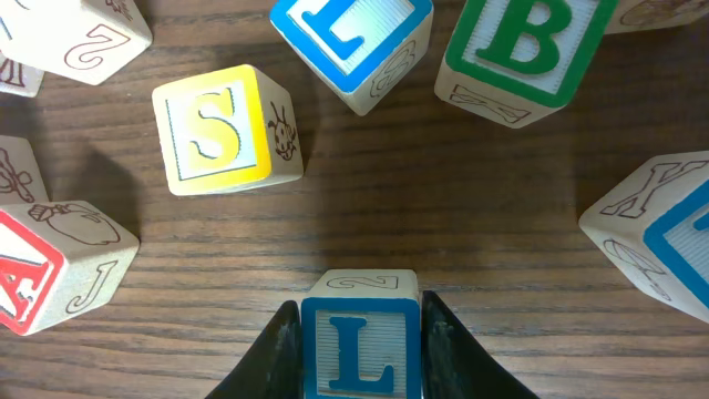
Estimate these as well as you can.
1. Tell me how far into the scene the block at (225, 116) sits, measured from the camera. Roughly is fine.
4 inches
